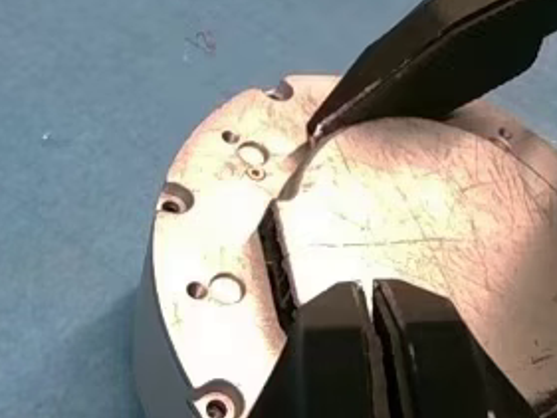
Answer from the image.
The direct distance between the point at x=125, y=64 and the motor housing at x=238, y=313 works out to eleven centimetres.
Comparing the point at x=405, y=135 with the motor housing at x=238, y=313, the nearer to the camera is the motor housing at x=238, y=313.
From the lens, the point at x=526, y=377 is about eleven centimetres away.
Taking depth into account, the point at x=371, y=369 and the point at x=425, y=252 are five centimetres apart.
